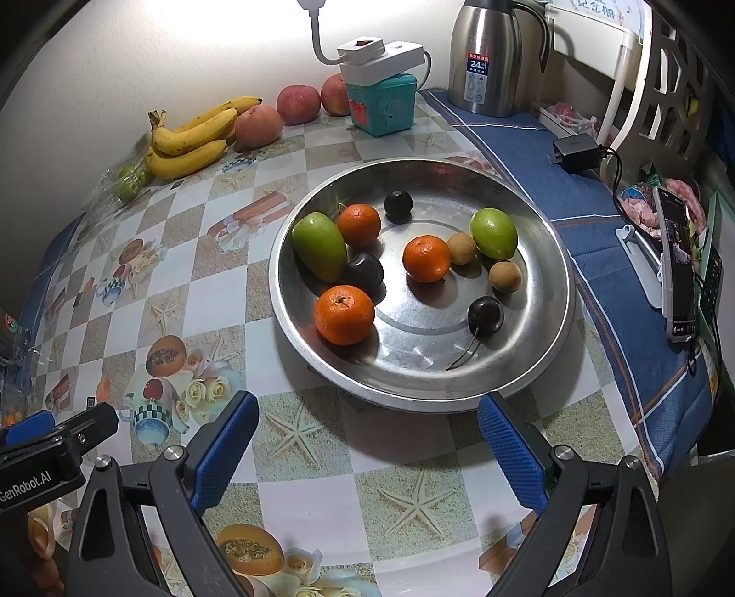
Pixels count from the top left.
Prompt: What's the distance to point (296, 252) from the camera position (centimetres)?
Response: 22.0 centimetres.

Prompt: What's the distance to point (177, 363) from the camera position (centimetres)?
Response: 20.4 centimetres.

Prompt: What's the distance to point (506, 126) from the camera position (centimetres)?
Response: 35.1 centimetres.

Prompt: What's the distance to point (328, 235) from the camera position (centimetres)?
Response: 20.2 centimetres.

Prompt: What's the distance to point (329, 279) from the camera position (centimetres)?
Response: 21.6 centimetres.

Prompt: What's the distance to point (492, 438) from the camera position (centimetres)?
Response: 9.2 centimetres.

